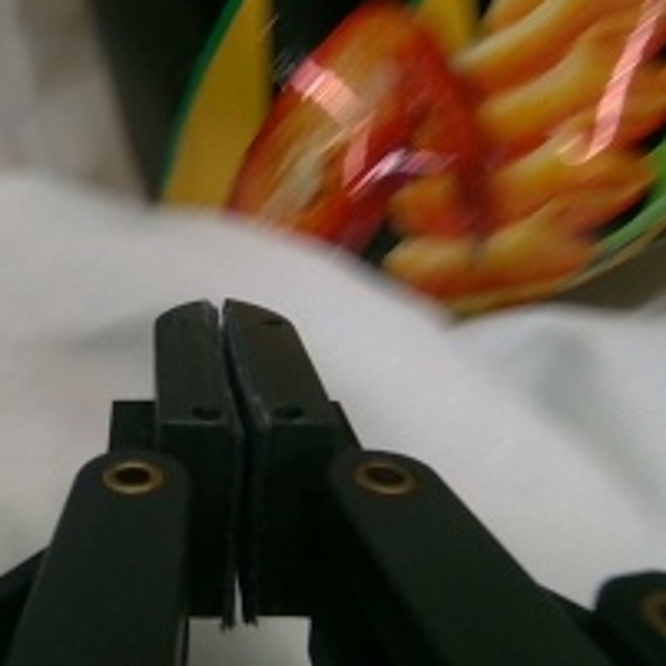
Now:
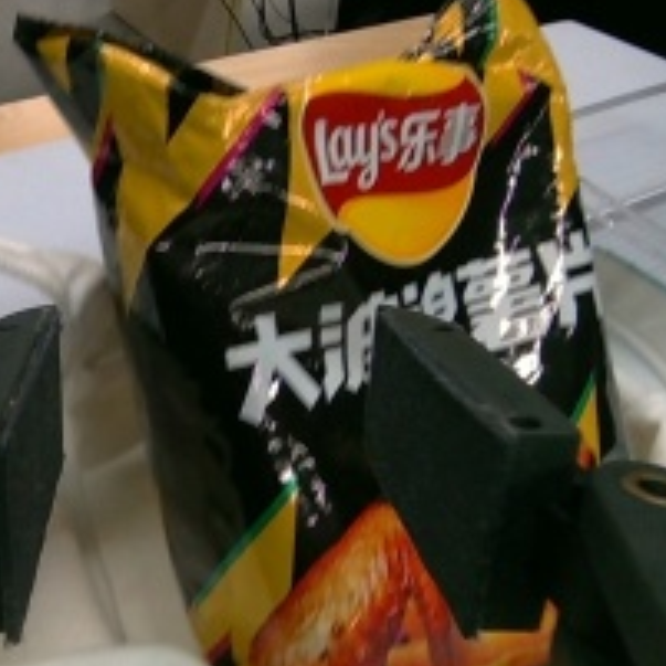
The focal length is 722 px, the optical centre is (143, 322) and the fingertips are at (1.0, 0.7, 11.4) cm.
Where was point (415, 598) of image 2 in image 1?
[437, 117]
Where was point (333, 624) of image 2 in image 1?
[321, 154]
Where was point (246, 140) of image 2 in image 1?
out of view
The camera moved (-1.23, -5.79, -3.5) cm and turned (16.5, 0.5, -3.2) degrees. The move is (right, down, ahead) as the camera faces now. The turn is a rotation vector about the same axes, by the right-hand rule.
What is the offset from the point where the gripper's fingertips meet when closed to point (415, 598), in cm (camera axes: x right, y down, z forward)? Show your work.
In image 1: (437, 117)
Lens distortion: small
Corrected for the turn = (437, 117) rotated by (-16.5, -0.5, 3.2) degrees = (424, 346)
Shift in y = 346 - 598 = -252 px
Pixels from centre = 346 - 322 = 24 px
Depth = (focal length * move down - pixels from centre * move ahead) / shift = (722 * (-5.79) - 24 * (-3.5)) / (-252) = (-4180.38 - (-84)) / (-252) = -4096.38 / (-252) = 16.3 cm
Right of the camera = (x - centre x) * depth / focal length = (415 - 143) * 16.3 / 722 = 6.1 cm
Down from the camera = (y - centre y) * depth / focal length = (598 - 322) * 16.3 / 722 = 6.2 cm
Offset = (right, down, depth) - fingertips = (6.1, 6.2, 16.3) - (1.0, 0.7, 11.4) = (5.1, 5.5, 4.9) cm
Between the fingers? no
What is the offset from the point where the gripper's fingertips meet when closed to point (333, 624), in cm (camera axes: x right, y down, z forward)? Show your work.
In image 1: (321, 154)
Lens distortion: small
Corrected for the turn = (321, 154) rotated by (-16.5, -0.5, 3.2) degrees = (314, 375)
Shift in y = 375 - 624 = -249 px
Pixels from centre = 375 - 322 = 53 px
Depth = (focal length * move down - pixels from centre * move ahead) / shift = (722 * (-5.79) - 53 * (-3.5)) / (-249) = (-4180.38 - (-185.5)) / (-249) = -3994.88 / (-249) = 16.0 cm
Right of the camera = (x - centre x) * depth / focal length = (333 - 143) * 16.0 / 722 = 4.2 cm
Down from the camera = (y - centre y) * depth / focal length = (624 - 322) * 16.0 / 722 = 6.7 cm
Offset = (right, down, depth) - fingertips = (4.2, 6.7, 16.0) - (1.0, 0.7, 11.4) = (3.2, 6.0, 4.6) cm
Between the fingers? no
